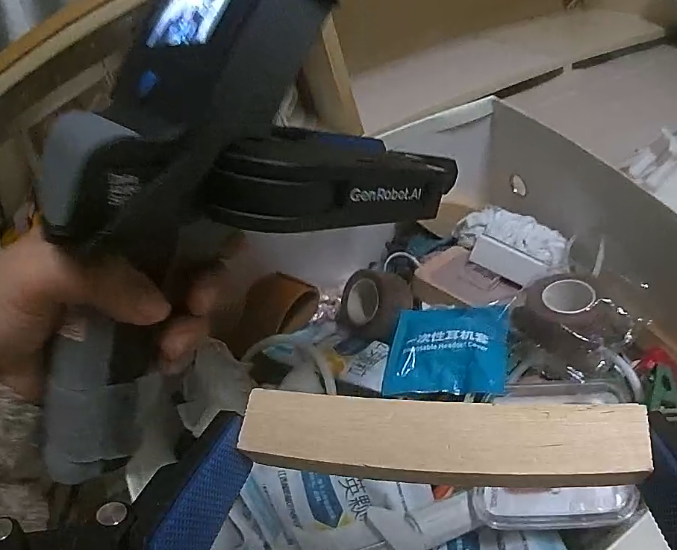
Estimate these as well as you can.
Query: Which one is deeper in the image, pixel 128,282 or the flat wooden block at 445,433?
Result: pixel 128,282
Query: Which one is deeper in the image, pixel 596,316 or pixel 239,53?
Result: pixel 596,316
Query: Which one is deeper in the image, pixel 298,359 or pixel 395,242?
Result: pixel 395,242
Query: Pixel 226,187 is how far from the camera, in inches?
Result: 4.6
